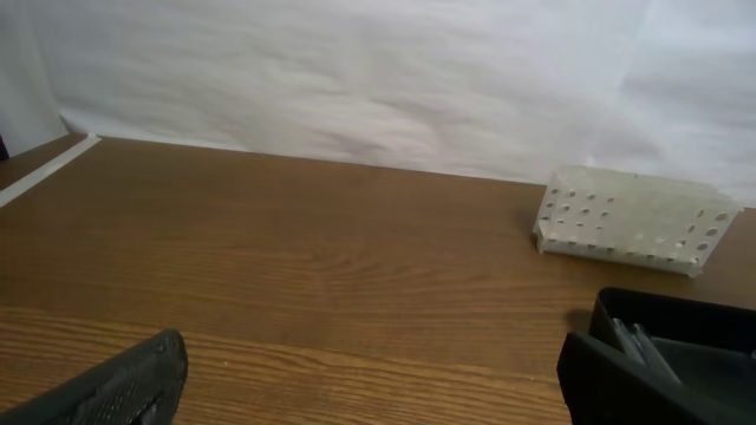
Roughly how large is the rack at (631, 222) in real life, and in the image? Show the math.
Physical size ~ 19.9 cm
Edge pixels: (540, 204), (723, 234)
Size in pixels = sqrt((723 - 540)**2 + (234 - 204)**2) = 185 px
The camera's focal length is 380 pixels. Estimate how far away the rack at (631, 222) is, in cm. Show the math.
Distance from the camera = focal length * physical size / size in pixels = 380 * 19.9 / 185 = 40.9 cm
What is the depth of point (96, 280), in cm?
36.0
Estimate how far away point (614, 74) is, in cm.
53.8
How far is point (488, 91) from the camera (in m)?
0.566
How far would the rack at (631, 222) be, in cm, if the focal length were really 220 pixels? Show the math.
Distance from the camera = focal length * physical size / size in pixels = 220 * 19.9 / 185 = 23.7 cm
